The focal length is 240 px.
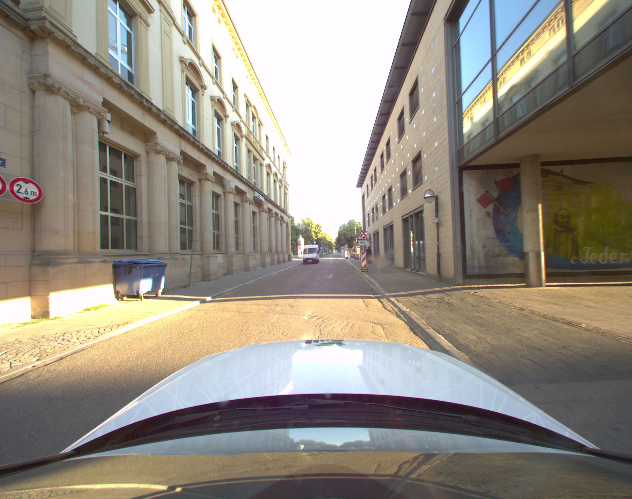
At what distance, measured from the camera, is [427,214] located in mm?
10799

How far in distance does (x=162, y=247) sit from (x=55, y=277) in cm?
397

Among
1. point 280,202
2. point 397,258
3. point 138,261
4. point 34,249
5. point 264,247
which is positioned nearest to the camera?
point 34,249

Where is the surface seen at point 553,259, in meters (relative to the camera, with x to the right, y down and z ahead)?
(8.29, 0.33, 8.12)

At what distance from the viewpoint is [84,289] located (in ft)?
22.1

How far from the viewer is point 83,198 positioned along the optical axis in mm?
6958

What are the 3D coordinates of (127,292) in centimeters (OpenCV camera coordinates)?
(-622, 140, 805)

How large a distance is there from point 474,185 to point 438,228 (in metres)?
1.99

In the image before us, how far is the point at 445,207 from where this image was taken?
29.4 ft

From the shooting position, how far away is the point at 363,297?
7929mm

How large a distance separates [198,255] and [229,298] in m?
5.68

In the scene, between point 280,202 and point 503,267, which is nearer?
point 503,267

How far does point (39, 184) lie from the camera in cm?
601

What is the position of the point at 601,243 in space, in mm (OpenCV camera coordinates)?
(9844, -195, 7985)

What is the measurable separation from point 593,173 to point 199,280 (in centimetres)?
1714

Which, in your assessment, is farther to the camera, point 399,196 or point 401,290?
point 399,196

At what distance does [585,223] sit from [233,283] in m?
14.5

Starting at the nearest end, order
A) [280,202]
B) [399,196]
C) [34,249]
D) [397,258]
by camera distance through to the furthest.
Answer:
1. [34,249]
2. [399,196]
3. [397,258]
4. [280,202]

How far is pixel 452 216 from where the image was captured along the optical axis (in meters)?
8.50

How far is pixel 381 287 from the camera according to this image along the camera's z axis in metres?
9.66

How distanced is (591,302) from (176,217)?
13877 millimetres

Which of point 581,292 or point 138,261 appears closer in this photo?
point 581,292

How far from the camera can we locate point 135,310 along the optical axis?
22.6ft
